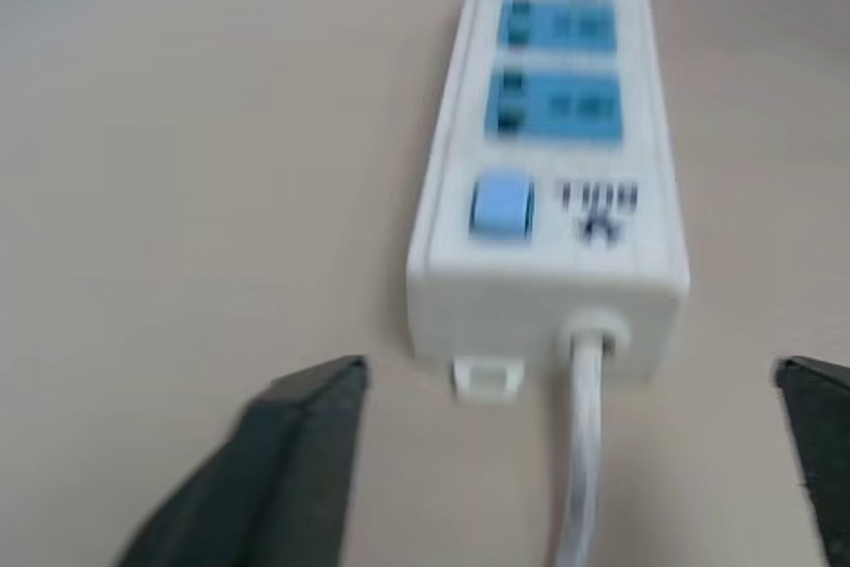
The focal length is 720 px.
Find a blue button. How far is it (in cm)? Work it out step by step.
Pixel: (502, 206)
Opposite edges: (471, 205), (533, 205)
Span in pixels = 533 - 471 = 62 px
Real span: about 1.2 cm
Depth = focal length * real span / span in pixels = 720 * 1.2 / 62 = 13.9 cm
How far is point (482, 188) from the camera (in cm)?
14.8
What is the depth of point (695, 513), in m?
0.140
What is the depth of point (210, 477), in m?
0.069
